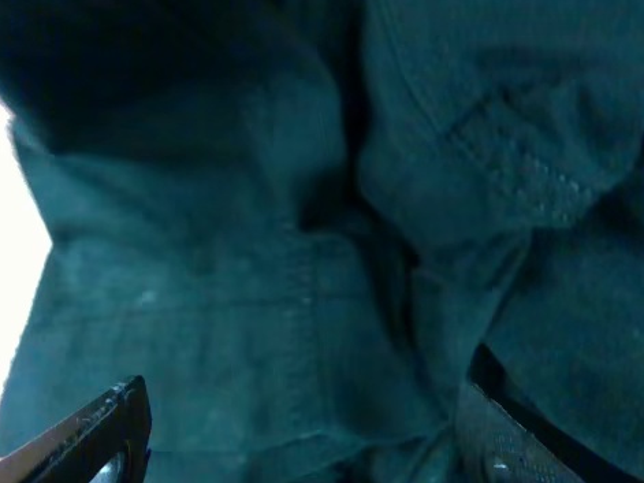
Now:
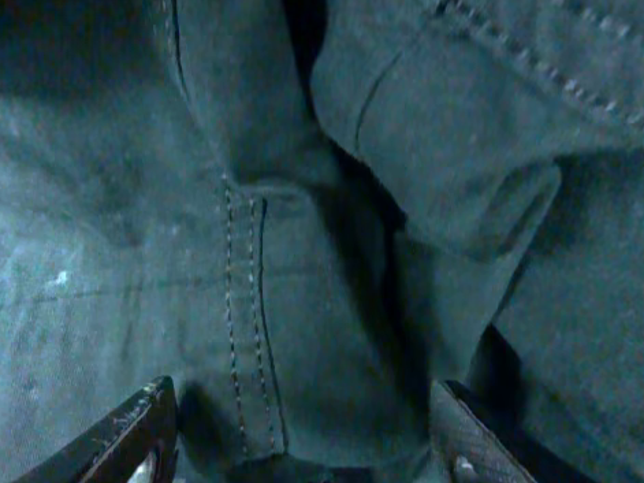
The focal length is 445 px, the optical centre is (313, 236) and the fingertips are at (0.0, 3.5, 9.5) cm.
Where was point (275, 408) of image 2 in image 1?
[320, 400]
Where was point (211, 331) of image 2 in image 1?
[273, 341]
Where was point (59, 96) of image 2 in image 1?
[164, 163]
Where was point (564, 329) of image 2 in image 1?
[534, 345]
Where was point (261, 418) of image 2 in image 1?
[308, 407]
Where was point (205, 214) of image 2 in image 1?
[270, 252]
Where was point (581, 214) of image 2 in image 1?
[546, 263]
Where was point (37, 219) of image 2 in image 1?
[129, 250]
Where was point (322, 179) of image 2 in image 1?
[361, 232]
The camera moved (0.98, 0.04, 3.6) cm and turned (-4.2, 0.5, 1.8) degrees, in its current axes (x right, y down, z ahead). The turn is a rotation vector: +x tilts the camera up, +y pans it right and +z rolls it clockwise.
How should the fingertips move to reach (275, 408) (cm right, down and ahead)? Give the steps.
Match in image 1: (320, 400)
Lens distortion: small
With the camera's turn undone = (320, 400) rotated by (4.2, -0.5, -1.8) degrees = (321, 364)
Shift in x = 321 − 275 = 46 px
Pixels from centre = 321 − 313 = 8 px
Depth = (focal length × move right − pixels from centre × move ahead) ÷ shift = (445 × 0.98 − 8 × 3.6) ÷ 46 = (436.1 − 28.8) ÷ 46 = 407.3 ÷ 46 = 8.9 cm
Right of the camera = (x − centre x) × depth ÷ focal length = (275 − 313) × 8.9 ÷ 445 = -0.8 cm
Down from the camera = (y − centre y) × depth ÷ focal length = (408 − 236) × 8.9 ÷ 445 = 3.4 cm
Offset = (right, down, depth) − fingertips = (-0.8, 3.4, 8.9) − (0.0, 3.5, 9.5) = (-0.8, -0.1, -0.6) cm
If I closed now, would that point be between the fingertips? yes
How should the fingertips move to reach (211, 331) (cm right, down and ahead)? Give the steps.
Match in image 1: (273, 341)
Lens distortion: small
With the camera's turn undone = (273, 341) rotated by (4.2, -0.5, -1.8) degrees = (272, 308)
Shift in x = 272 − 211 = 61 px
Pixels from centre = 272 − 313 = -41 px
Depth = (focal length × move right − pixels from centre × move ahead) ÷ shift = (445 × 0.98 − (-41) × 3.6) ÷ 61 = (436.1 − (-147.6)) ÷ 61 = 583.7 ÷ 61 = 9.6 cm
Right of the camera = (x − centre x) × depth ÷ focal length = (211 − 313) × 9.6 ÷ 445 = -2.2 cm
Down from the camera = (y − centre y) × depth ÷ focal length = (331 − 236) × 9.6 ÷ 445 = 2.0 cm
Offset = (right, down, depth) − fingertips = (-2.2, 2.0, 9.6) − (0.0, 3.5, 9.5) = (-2.2, -1.5, 0.1) cm
If I closed now, would that point be between the fingertips? maybe
